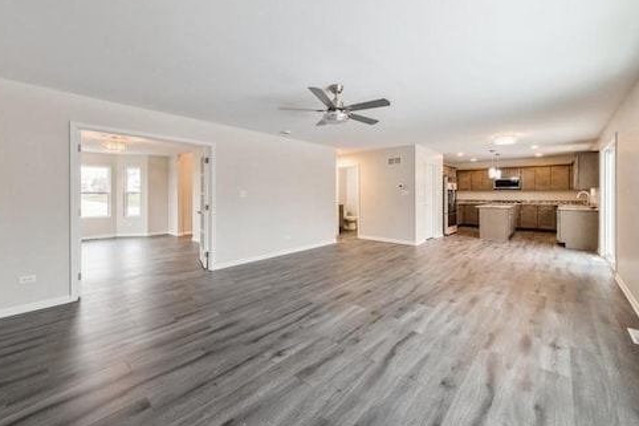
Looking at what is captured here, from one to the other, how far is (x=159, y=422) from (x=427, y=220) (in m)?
7.25

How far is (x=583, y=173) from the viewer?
6975 millimetres

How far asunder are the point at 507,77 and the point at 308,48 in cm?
212

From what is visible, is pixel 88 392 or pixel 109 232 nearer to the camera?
pixel 88 392

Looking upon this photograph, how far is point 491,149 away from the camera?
7495 millimetres

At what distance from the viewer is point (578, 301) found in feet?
11.3

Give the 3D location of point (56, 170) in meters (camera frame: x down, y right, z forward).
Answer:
(-0.50, -3.04, 3.38)

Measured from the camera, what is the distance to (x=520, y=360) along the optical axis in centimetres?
225

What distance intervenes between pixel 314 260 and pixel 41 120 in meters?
4.32

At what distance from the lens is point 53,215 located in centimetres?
338

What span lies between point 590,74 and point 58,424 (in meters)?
5.06

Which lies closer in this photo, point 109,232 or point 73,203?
point 73,203

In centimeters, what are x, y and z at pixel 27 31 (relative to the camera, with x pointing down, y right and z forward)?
(-136, -217, 213)

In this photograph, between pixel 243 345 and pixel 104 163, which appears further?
pixel 104 163

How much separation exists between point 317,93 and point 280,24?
82 centimetres

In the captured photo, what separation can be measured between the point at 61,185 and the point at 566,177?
39.1ft

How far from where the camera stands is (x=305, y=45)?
90.6 inches

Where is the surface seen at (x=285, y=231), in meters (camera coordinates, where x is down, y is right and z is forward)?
(0.38, -0.72, 6.30)

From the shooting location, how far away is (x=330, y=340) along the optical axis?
2586 millimetres

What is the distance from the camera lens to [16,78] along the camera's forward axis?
3025 mm

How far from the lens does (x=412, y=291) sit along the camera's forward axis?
3832 mm

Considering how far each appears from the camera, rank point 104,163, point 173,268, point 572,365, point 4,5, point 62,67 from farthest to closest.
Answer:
point 104,163, point 173,268, point 62,67, point 572,365, point 4,5

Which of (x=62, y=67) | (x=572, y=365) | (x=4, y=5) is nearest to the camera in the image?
(x=4, y=5)
